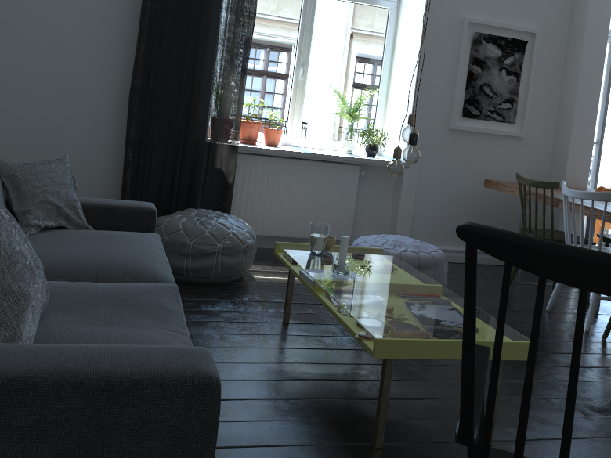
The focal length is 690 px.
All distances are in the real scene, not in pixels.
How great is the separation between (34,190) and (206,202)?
176 cm

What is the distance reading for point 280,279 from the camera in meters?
4.49

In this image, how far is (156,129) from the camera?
4652 mm

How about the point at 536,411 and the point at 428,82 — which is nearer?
the point at 536,411

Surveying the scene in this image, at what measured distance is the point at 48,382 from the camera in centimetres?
154

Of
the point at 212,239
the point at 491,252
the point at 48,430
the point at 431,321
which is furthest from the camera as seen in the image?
the point at 431,321

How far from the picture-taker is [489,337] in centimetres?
733

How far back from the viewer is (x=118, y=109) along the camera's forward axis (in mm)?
4710

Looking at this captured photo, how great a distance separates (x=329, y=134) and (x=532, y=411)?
10.5 feet

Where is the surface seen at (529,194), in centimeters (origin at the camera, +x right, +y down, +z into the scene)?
(151, -23, 468)

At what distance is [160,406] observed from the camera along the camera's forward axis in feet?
5.28

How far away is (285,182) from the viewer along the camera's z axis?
517cm

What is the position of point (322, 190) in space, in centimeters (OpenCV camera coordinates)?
(13, -29, 527)

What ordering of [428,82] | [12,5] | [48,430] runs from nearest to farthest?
1. [48,430]
2. [12,5]
3. [428,82]

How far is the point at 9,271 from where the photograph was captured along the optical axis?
5.83ft

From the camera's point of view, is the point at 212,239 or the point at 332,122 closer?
the point at 212,239

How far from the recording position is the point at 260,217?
5176 millimetres

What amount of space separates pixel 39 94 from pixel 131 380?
3496mm

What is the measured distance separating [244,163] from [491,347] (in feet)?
9.72

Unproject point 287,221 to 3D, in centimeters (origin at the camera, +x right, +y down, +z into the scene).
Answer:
(-13, -6, 524)

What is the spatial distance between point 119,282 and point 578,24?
4430mm

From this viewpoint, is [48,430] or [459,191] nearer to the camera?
[48,430]

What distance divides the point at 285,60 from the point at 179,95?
3.73 feet
